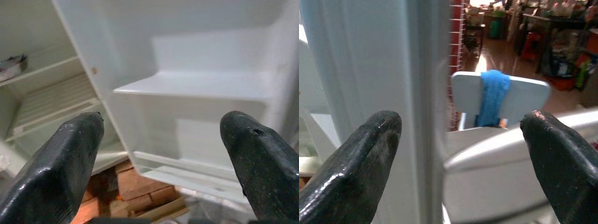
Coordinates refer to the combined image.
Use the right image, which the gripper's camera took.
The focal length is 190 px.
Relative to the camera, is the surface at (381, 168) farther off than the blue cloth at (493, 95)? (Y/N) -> N
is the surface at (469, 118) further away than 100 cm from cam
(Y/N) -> N
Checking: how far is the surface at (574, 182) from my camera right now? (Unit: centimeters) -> The surface at (574, 182) sits about 6.2 cm away.
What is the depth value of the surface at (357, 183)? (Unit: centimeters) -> Depth: 5.8 cm.
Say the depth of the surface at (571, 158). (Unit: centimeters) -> Roughly 6.4 cm.
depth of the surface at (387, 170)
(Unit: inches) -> It's roughly 3.3 in from the lens.
